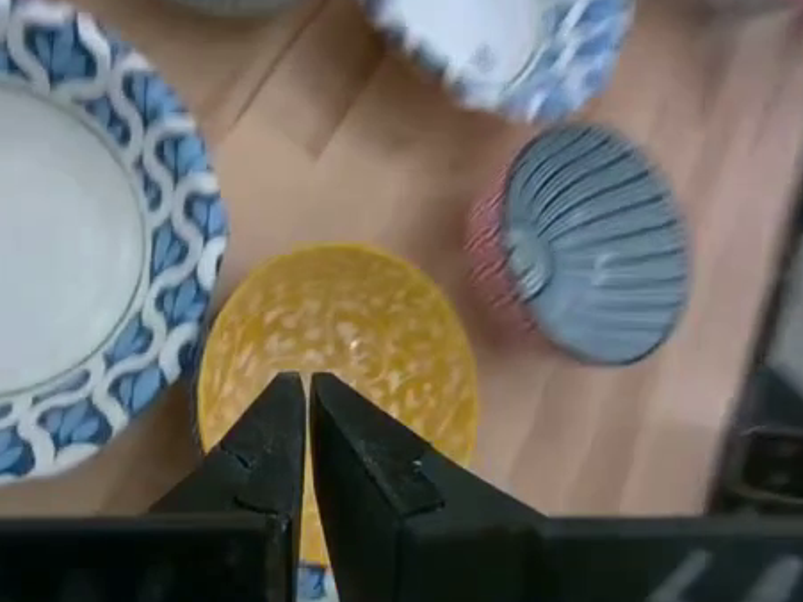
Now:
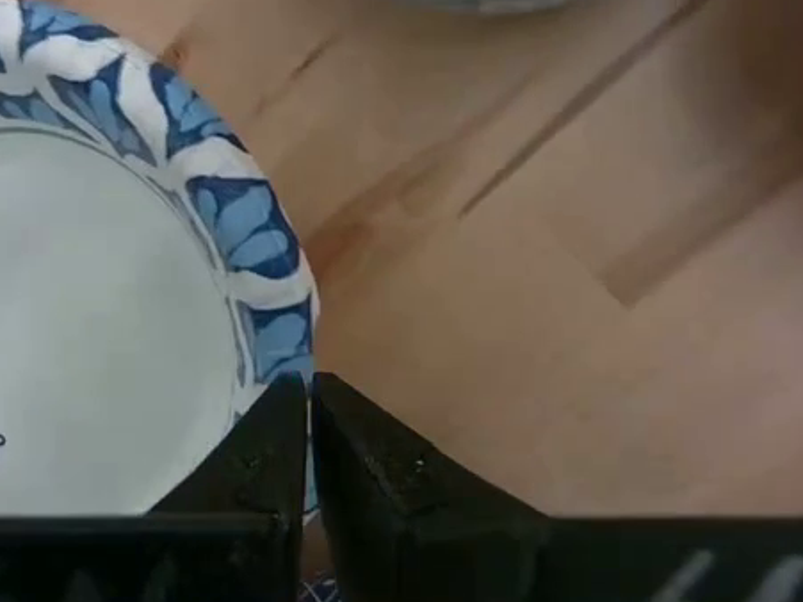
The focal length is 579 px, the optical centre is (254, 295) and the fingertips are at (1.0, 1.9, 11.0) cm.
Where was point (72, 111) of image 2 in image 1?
[30, 56]
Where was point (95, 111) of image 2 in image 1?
[53, 53]
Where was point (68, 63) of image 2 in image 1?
[46, 14]
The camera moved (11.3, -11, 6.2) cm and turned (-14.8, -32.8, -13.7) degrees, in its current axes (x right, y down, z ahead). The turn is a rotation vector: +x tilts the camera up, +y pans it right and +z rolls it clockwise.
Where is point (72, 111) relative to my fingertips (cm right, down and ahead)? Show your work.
In image 1: (30, 56)
Lens distortion: small
Without the rotation = (30, 56) rotated by (14.8, 32.8, 13.7) degrees = (456, -150)
Disparity in x = 456 - 72 = 384 px
Pixels from centre = 456 - 254 = 202 px
Depth = (focal length * move right - pixels from centre * move ahead) / disparity = (579 * 11.3 - 202 * 6.2) / 384 = (6542.7 - 1252.4) / 384 = 5290.3 / 384 = 13.8 cm
Right of the camera = (x - centre x) * depth / focal length = (72 - 254) * 13.8 / 579 = -4.3 cm
Down from the camera = (y - centre y) * depth / focal length = (111 - 295) * 13.8 / 579 = -4.4 cm
Offset = (right, down, depth) - fingertips = (-4.3, -4.4, 13.8) - (1.0, 1.9, 11.0) = (-5.3, -6.3, 2.8) cm
Between the fingers? no
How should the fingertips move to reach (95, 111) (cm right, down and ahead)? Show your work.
In image 1: (53, 53)
Lens distortion: small
Without the rotation = (53, 53) rotated by (14.8, 32.8, 13.7) degrees = (484, -157)
Disparity in x = 484 - 95 = 389 px
Pixels from centre = 484 - 254 = 230 px
Depth = (focal length * move right - pixels from centre * move ahead) / disparity = (579 * 11.3 - 230 * 6.2) / 389 = (6542.7 - 1426) / 389 = 5116.7 / 389 = 13.2 cm
Right of the camera = (x - centre x) * depth / focal length = (95 - 254) * 13.2 / 579 = -3.6 cm
Down from the camera = (y - centre y) * depth / focal length = (111 - 295) * 13.2 / 579 = -4.2 cm
Offset = (right, down, depth) - fingertips = (-3.6, -4.2, 13.2) - (1.0, 1.9, 11.0) = (-4.6, -6.1, 2.2) cm
Between the fingers? no
